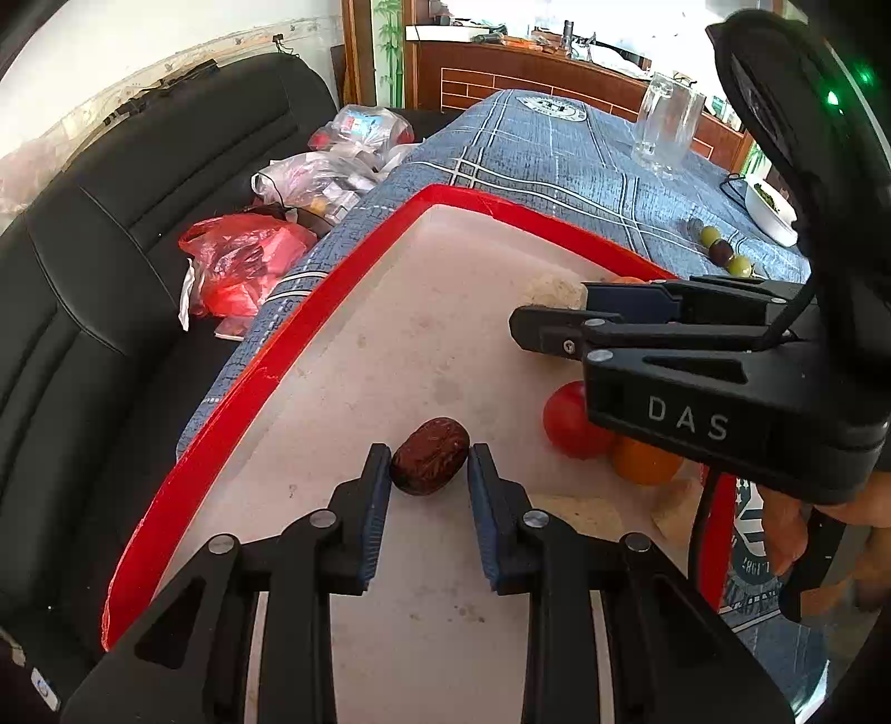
(1) Sweeping a sheet leftward across the whole view, which ends up covered first: the red tomato at 571,433 or the dark brown date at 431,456?
Solution: the red tomato
(2) Sliding the dark brown date toward the red tomato at 571,433? Push it left or right, as the camera sees it?
Solution: right
